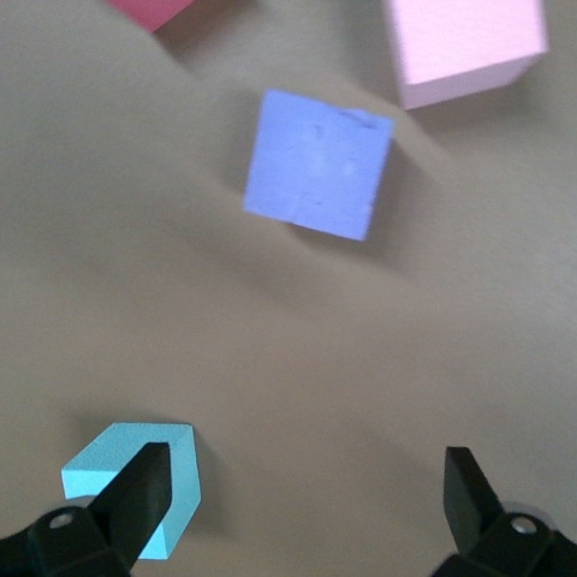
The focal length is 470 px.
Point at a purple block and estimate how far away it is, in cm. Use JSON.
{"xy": [319, 164], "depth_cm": 22.4}
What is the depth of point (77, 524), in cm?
10.2
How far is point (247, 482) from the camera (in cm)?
33.3
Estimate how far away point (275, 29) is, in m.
0.267
